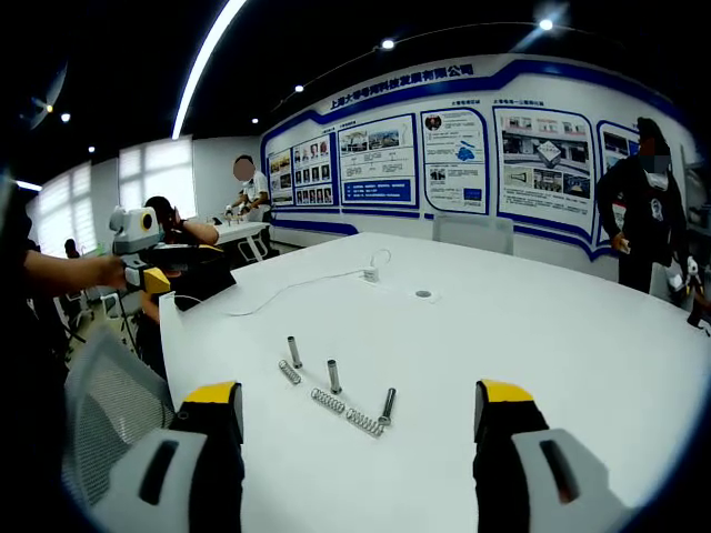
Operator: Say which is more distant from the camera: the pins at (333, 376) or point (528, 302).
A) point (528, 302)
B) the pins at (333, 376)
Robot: A
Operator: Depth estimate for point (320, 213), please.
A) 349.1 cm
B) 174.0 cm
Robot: A
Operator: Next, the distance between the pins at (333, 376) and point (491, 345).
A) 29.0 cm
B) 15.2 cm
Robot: A
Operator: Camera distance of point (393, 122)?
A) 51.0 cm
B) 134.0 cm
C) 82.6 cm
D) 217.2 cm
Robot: D
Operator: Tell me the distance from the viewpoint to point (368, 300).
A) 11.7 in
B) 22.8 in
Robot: B
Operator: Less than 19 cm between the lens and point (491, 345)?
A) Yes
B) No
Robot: B
